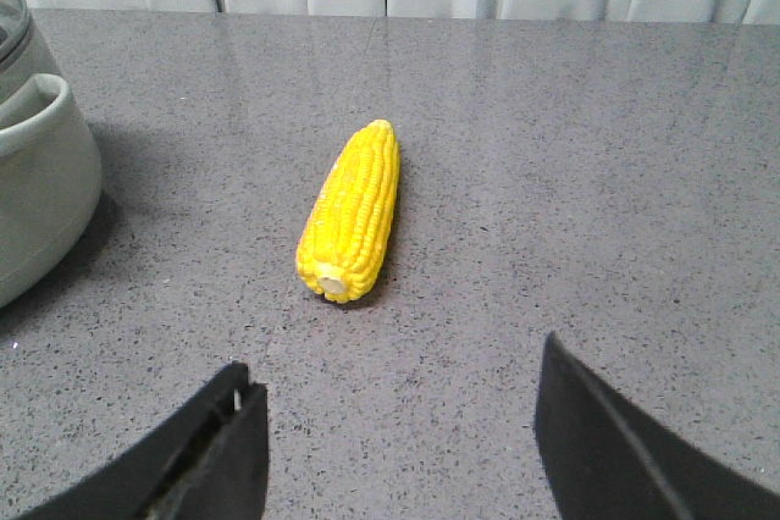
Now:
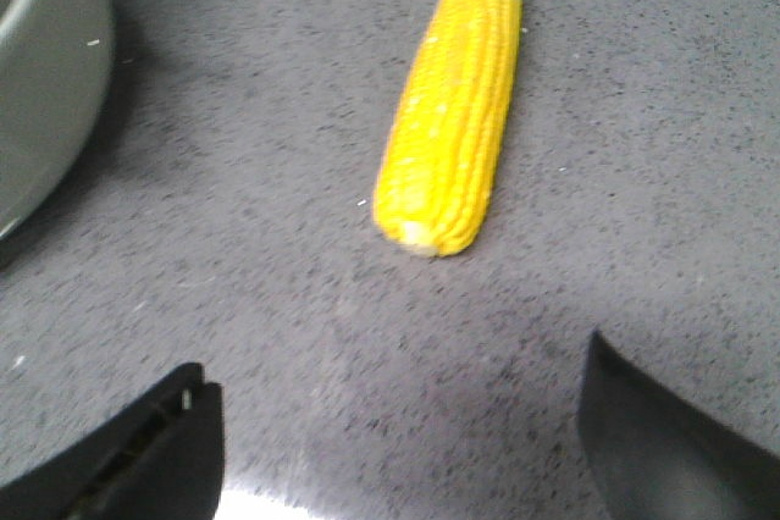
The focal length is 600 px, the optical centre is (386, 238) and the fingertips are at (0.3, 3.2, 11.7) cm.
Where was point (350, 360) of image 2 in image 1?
[279, 383]
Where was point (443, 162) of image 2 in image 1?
[345, 220]
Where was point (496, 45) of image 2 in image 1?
[380, 165]
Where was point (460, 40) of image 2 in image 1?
[354, 161]
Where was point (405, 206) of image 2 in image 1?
[318, 250]
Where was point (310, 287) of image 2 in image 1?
[246, 337]
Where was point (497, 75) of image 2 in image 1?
[382, 180]
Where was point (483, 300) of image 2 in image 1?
[388, 334]
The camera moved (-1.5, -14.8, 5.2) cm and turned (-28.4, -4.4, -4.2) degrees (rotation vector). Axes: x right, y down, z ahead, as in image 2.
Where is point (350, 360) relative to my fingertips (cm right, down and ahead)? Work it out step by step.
Match in image 1: (279, 383)
Lens distortion: small
With the camera's turn undone = (279, 383) rotated by (28.4, 4.4, 4.2) degrees = (327, 73)
Disparity in y = 73 − 360 = -287 px
Pixels from centre = 73 − 238 = -165 px
Depth = (focal length × move down − pixels from centre × move ahead) / disparity = (600 × (-14.8) − (-165) × 5.2) / (-287) = (-8880 − (-858)) / (-287) = -8022 / (-287) = 28.0 cm
Right of the camera = (x − centre x) × depth / focal length = (350 − 386) × 28.0 / 600 = -1.7 cm
Down from the camera = (y − centre y) × depth / focal length = (360 − 238) × 28.0 / 600 = 5.7 cm
Offset = (right, down, depth) − fingertips = (-1.7, 5.7, 28.0) − (0.3, 3.2, 11.7) = (-2.0, 2.5, 16.3) cm
Between the fingers? no
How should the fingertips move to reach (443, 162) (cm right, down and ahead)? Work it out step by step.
Match in image 1: (345, 220)
Lens distortion: small
With the camera's turn undone = (345, 220) rotated by (28.4, 4.4, 4.2) degrees = (403, -111)
Disparity in y = -111 − 162 = -273 px
Pixels from centre = -111 − 238 = -349 px
Depth = (focal length × move down − pixels from centre × move ahead) / disparity = (600 × (-14.8) − (-349) × 5.2) / (-273) = (-8880 − (-1814.8)) / (-273) = -7065.2 / (-273) = 25.9 cm
Right of the camera = (x − centre x) × depth / focal length = (443 − 386) × 25.9 / 600 = 2.5 cm
Down from the camera = (y − centre y) × depth / focal length = (162 − 238) × 25.9 / 600 = -3.3 cm
Offset = (right, down, depth) − fingertips = (2.5, -3.3, 25.9) − (0.3, 3.2, 11.7) = (2.2, -6.5, 14.2) cm
Between the fingers? no
